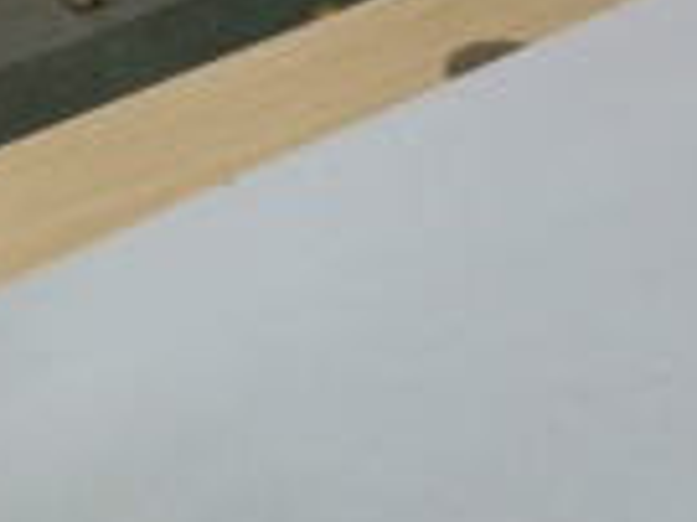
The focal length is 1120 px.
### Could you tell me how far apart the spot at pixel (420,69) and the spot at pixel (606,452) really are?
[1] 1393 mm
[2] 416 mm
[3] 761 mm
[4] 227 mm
[4]

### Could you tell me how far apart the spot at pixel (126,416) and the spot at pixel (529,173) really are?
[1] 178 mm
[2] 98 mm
[1]

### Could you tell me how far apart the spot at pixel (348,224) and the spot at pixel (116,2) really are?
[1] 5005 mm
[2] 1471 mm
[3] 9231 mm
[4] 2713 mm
[2]

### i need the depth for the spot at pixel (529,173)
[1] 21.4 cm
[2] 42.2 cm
[2]

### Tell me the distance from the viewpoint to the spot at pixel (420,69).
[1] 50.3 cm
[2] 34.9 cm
[1]

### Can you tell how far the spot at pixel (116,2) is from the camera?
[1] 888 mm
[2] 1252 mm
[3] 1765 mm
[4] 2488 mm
[3]

